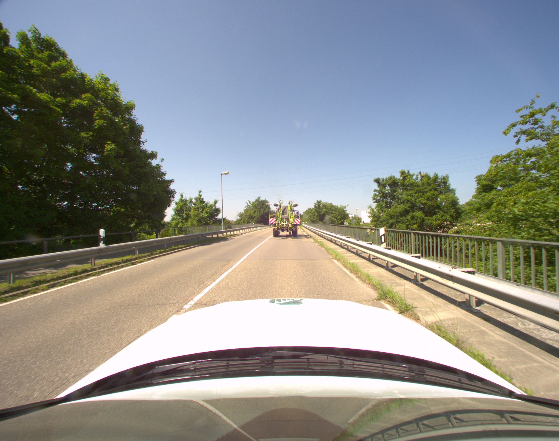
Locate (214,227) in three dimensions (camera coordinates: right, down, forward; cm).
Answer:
(-963, 122, 2941)

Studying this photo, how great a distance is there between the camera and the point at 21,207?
9.23 metres

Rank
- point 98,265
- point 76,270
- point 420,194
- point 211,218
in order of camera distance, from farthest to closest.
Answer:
point 211,218 → point 420,194 → point 98,265 → point 76,270

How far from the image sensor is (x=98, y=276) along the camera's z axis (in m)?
6.06

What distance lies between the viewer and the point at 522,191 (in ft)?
20.2

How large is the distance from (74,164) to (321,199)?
3929 centimetres

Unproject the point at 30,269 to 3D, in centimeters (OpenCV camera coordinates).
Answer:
(-598, 118, 495)

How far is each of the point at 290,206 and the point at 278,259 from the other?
928cm

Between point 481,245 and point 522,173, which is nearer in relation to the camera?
point 481,245

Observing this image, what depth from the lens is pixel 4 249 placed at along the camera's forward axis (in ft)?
28.2

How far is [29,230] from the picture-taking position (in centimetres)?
969

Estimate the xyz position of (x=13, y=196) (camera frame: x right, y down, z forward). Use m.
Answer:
(-13.46, -1.12, 10.42)

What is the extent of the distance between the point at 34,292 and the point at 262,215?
220ft

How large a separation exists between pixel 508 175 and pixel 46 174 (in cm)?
1666

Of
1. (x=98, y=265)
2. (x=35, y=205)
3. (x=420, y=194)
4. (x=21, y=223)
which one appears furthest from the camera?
(x=420, y=194)

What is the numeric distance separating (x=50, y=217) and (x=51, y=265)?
684cm

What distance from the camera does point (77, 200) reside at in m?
11.9

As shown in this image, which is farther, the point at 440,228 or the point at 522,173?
the point at 440,228

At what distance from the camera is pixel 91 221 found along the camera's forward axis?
1155 centimetres

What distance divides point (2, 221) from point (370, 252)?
45.2 feet

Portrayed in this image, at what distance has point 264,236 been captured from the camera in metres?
19.9

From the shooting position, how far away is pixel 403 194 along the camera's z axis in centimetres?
3005

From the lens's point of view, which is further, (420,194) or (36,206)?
(420,194)
